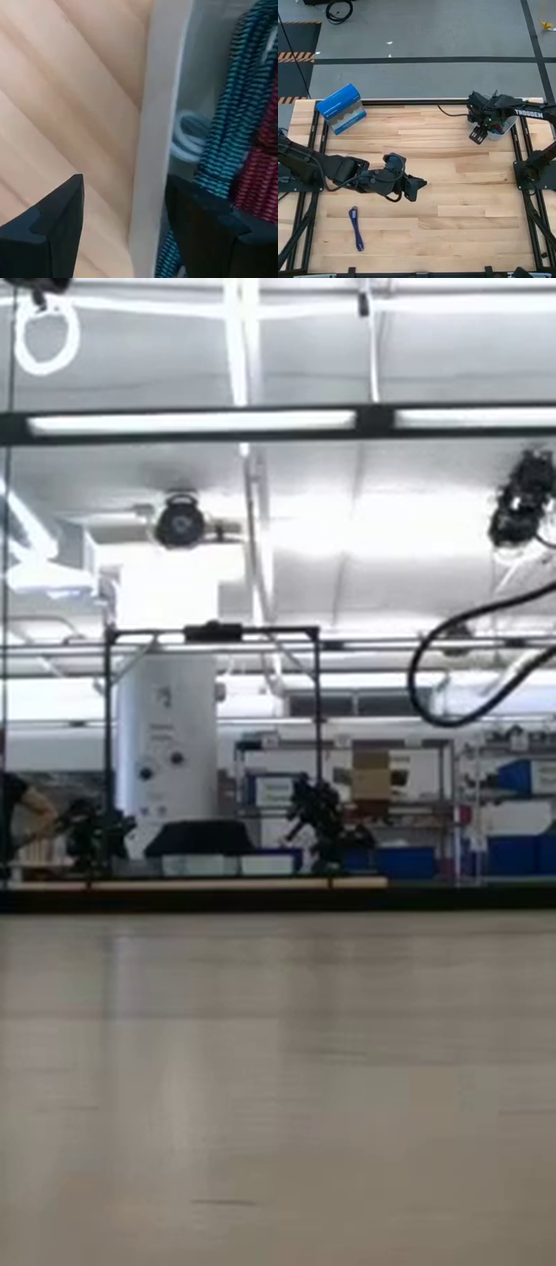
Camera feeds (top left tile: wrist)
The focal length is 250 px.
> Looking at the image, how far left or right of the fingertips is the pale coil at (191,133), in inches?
My estimate is 1.6 in to the right.
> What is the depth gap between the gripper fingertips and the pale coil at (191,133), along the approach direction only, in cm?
About 4.3 cm, forward only.
